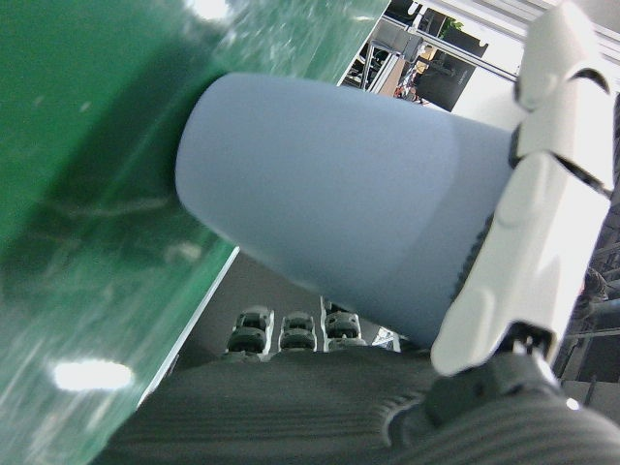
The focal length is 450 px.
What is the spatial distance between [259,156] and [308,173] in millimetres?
17

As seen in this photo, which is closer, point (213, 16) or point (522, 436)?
point (522, 436)

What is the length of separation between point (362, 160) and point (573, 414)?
0.074 meters

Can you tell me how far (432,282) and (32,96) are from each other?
9.5cm

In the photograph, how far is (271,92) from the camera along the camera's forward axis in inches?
5.34

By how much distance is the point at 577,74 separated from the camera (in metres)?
0.082

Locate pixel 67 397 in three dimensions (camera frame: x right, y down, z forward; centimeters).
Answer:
(-9.2, 6.1, 16.9)

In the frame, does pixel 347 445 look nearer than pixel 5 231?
Yes

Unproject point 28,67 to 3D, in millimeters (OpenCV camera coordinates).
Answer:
(-51, -30, 80)

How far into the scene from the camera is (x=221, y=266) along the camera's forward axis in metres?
0.271

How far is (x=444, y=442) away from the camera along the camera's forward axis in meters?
0.067

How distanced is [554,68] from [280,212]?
75mm

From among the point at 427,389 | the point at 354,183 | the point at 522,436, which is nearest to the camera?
the point at 522,436

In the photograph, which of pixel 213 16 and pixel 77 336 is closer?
pixel 213 16

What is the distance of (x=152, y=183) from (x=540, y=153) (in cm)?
11.2

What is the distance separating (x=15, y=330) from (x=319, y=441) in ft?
0.299

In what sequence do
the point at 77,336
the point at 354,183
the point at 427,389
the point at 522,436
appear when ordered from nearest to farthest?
the point at 522,436 < the point at 427,389 < the point at 354,183 < the point at 77,336

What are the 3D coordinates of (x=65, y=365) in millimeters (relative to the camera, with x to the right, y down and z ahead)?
(-85, 45, 154)

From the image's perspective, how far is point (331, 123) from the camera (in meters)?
0.123

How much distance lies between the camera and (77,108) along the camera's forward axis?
0.318 feet

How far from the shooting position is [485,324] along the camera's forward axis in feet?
0.248

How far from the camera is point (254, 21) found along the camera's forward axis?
0.500 ft

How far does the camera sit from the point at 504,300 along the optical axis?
0.245 ft
